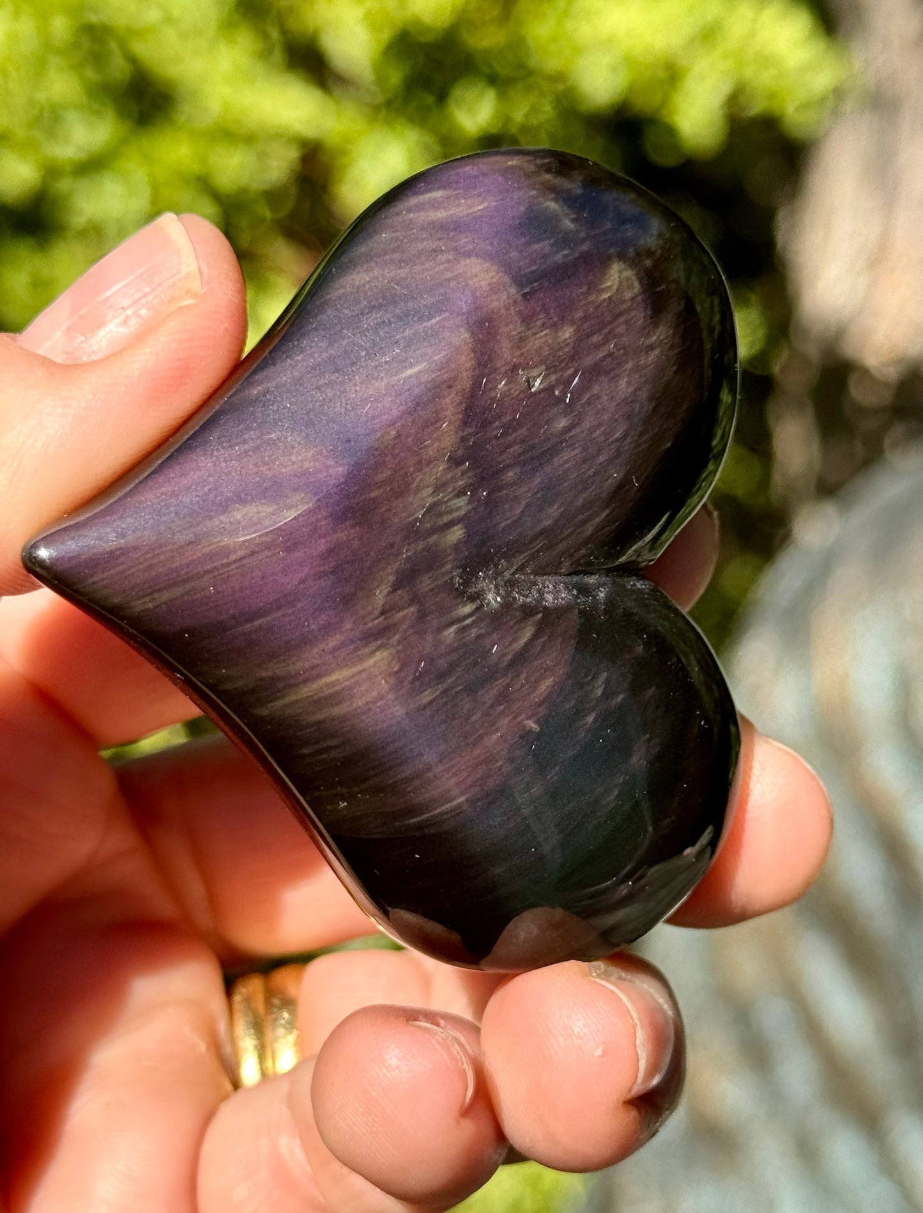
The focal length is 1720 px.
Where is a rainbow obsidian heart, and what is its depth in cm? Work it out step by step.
Pixel: (456, 557)
Edge pixels: (456, 163), (462, 963)
Size in pixels = √((462 − 456)² + (963 − 163)²) = 800 px
Actual size ≈ 6.0 cm
Depth = focal length × actual size / size in pixels = 1720 × 6.0 / 800 = 12.9 cm
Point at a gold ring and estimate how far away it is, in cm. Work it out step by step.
Pixel: (264, 1022)
Edge pixels: (253, 1084), (273, 969)
Size in pixels = √((273 − 253)² + (1084 − 969)²) = 117 px
Actual size ≈ 1.1 cm
Depth = focal length × actual size / size in pixels = 1720 × 1.1 / 117 = 16.2 cm
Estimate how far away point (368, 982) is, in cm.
16.3
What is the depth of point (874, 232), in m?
0.207
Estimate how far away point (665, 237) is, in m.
0.134
